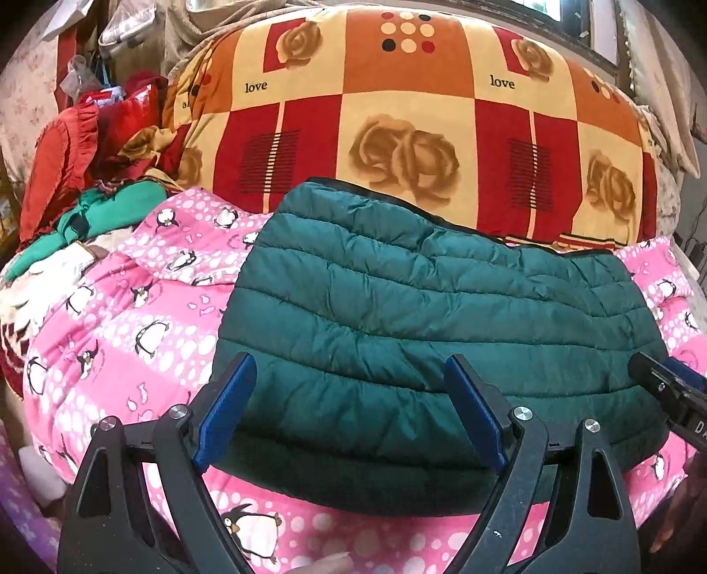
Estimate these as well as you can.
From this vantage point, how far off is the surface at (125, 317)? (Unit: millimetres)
The surface at (125, 317) sits about 279 millimetres away.
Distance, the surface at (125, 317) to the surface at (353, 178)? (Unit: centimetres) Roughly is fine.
Best guess: 44 centimetres.
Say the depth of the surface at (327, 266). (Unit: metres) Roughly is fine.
I'd say 0.20 metres.
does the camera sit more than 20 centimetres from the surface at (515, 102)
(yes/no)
Yes
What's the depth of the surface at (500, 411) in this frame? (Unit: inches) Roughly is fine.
3 inches.
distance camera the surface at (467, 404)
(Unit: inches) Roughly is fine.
Maybe 4 inches.
